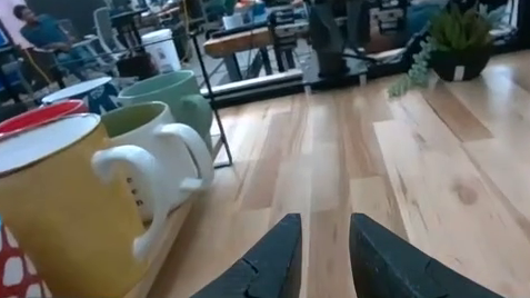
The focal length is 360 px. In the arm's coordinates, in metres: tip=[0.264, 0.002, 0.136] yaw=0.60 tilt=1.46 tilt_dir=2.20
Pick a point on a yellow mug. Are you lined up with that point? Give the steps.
Yellow mug: pixel (36, 177)
Spot straight below the gripper: below the picture
Error right in the picture: about -0.161 m
Error up in the picture: about 0.088 m
Picture right, in the arm's axes = (cos(yaw), sin(yaw)) = (cos(0.60), sin(0.60)) = (0.825, 0.565)
Picture up, in the arm's axes = (-sin(yaw), cos(yaw)) = (-0.565, 0.825)
Move = error right * picture right + error up * picture up = -0.161 * (0.825, 0.565) + 0.088 * (-0.565, 0.825) = (-0.183, -0.018) m
Target = tip + move = (0.264, 0.002) + (-0.183, -0.018) = (0.081, -0.016) m
Distance to move = sqrt((-0.183)^2 + (-0.018)^2) = 0.184 m
Lined up (within 0.02 m)? 0.184 >= 0.02, so no
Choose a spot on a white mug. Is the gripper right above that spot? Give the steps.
White mug: pixel (169, 146)
Spot straight below the gripper: below the picture
Error right in the picture: about -0.136 m
Error up in the picture: about 0.205 m
Picture right, in the arm's axes = (cos(yaw), sin(yaw)) = (cos(0.60), sin(0.60)) = (0.825, 0.565)
Picture up, in the arm's axes = (-sin(yaw), cos(yaw)) = (-0.565, 0.825)
Move = error right * picture right + error up * picture up = -0.136 * (0.825, 0.565) + 0.205 * (-0.565, 0.825) = (-0.228, 0.092) m
Target = tip + move = (0.264, 0.002) + (-0.228, 0.092) = (0.036, 0.094) m
Distance to move = sqrt((-0.228)^2 + 0.092^2) = 0.246 m
Lined up (within 0.02 m)? 0.246 >= 0.02, so no
